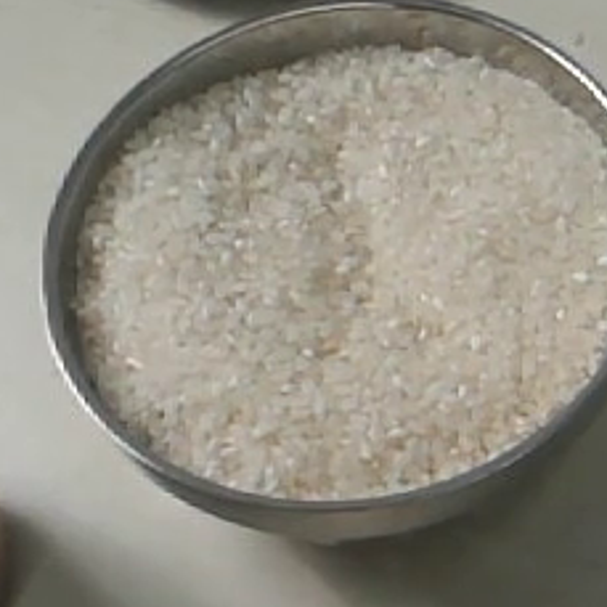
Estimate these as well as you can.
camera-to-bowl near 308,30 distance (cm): 33
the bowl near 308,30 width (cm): 14
